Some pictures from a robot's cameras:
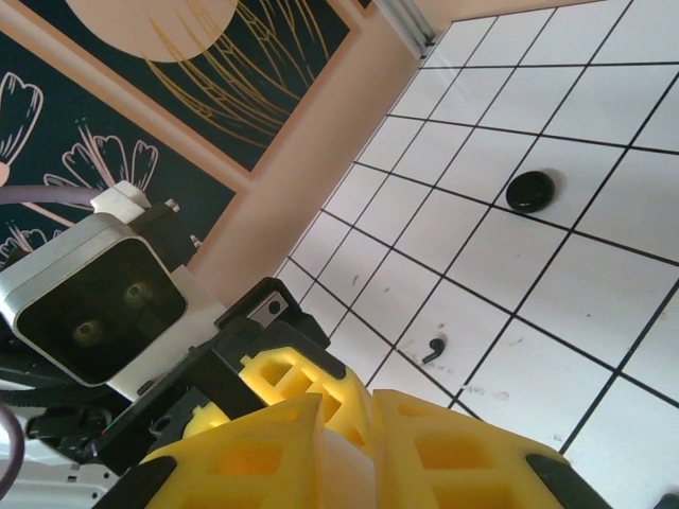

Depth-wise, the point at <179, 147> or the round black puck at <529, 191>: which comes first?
round black puck at <529, 191>
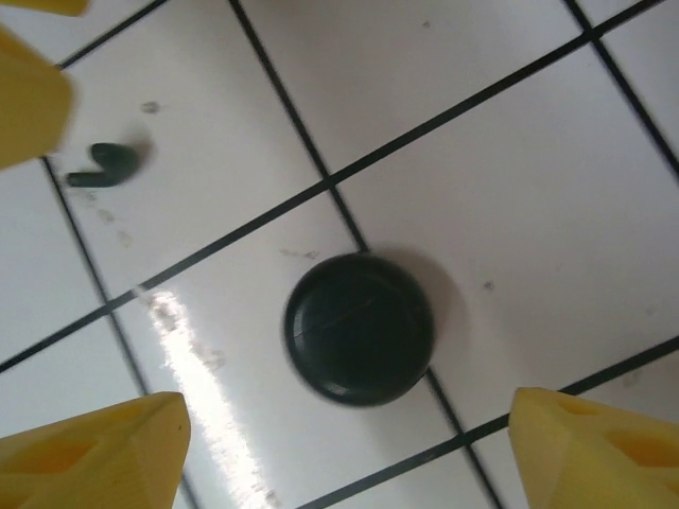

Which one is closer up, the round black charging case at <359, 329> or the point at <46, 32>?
round black charging case at <359, 329>
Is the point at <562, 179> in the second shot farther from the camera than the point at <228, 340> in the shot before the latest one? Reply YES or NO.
NO
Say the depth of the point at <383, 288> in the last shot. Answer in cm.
13
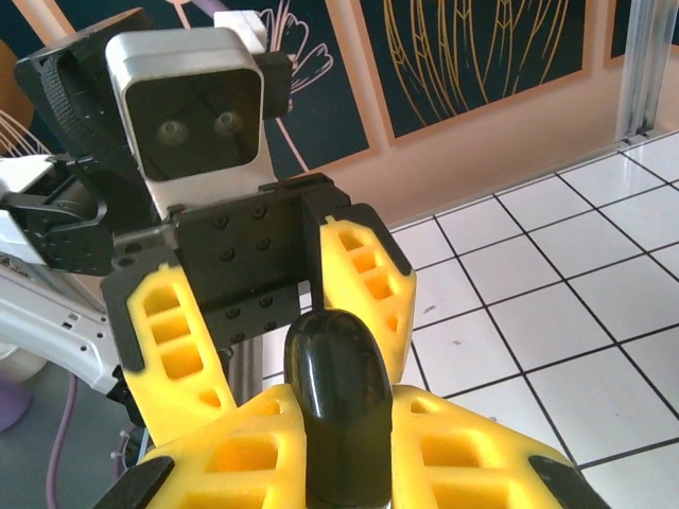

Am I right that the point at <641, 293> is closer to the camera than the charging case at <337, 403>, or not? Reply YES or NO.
NO
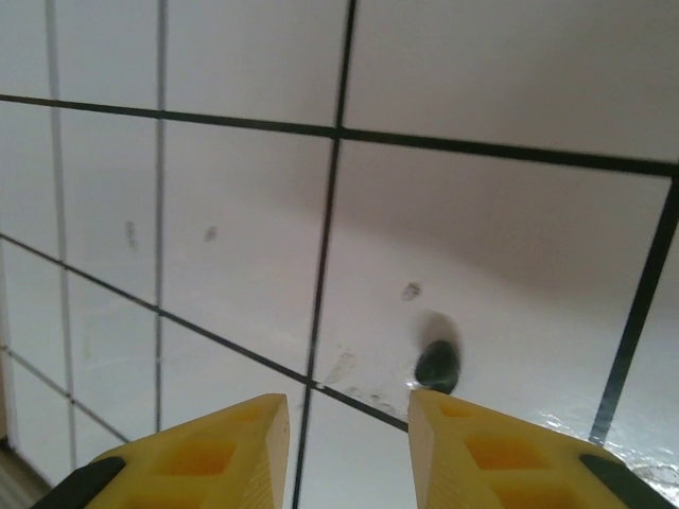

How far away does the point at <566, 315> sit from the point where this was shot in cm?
12
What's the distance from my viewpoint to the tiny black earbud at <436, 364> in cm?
13
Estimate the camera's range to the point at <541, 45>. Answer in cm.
11
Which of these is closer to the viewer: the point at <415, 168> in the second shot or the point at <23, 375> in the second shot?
point at <415, 168> in the second shot
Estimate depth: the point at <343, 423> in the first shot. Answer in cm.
13
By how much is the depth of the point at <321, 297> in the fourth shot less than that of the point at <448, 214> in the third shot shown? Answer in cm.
50
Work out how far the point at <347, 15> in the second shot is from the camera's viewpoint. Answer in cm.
15
